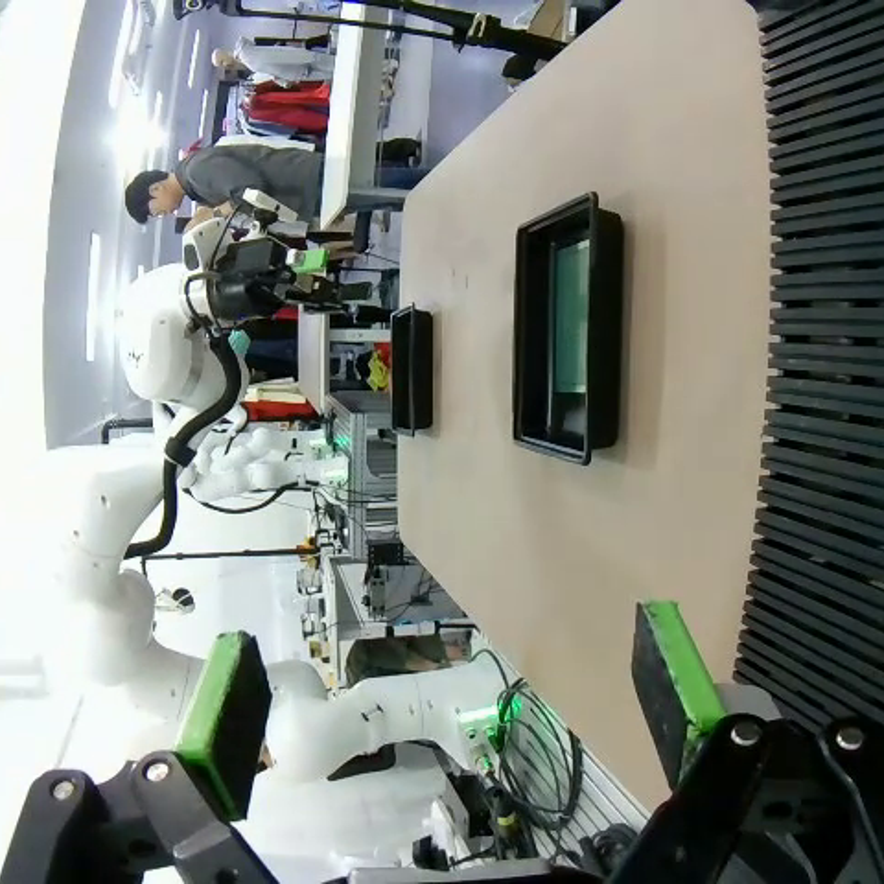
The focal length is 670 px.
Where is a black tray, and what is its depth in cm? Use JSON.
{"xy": [569, 302], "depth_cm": 52.7}
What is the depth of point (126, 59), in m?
4.533
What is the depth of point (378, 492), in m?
2.729
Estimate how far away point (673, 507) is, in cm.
40.6
